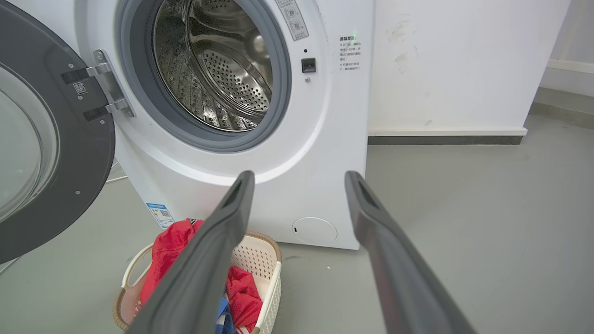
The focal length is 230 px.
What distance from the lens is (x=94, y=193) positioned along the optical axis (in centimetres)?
48.4

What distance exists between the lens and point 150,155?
54.8cm

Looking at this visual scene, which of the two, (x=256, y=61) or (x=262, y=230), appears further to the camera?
(x=256, y=61)

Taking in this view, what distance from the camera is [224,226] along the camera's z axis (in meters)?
0.083

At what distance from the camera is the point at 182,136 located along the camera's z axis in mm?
518

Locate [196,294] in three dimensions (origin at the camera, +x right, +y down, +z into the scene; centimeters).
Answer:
(-2.7, 3.5, 6.1)

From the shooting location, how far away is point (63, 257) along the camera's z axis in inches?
28.62

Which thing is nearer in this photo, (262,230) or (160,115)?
(160,115)

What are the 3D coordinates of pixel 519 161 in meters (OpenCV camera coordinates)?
(0.854, -0.012, 0.838)

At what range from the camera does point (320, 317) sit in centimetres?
50.4

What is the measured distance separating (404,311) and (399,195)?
31.24 inches

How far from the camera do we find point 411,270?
66mm

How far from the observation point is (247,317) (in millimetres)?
480

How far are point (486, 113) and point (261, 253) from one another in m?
0.987

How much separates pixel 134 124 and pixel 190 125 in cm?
12.9

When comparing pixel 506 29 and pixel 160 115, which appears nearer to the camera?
pixel 160 115

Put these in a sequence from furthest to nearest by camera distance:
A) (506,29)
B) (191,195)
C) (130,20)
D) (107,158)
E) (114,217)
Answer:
(114,217), (506,29), (191,195), (107,158), (130,20)

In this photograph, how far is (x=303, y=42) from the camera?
35.4 cm

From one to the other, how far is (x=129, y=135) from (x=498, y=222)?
1.005m

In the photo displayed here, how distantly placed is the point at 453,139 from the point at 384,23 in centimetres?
56.1

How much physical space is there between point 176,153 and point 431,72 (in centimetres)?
90.5

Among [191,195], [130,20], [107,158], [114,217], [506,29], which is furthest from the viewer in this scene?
[114,217]

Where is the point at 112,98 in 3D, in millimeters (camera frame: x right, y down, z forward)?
(-383, -138, 471)
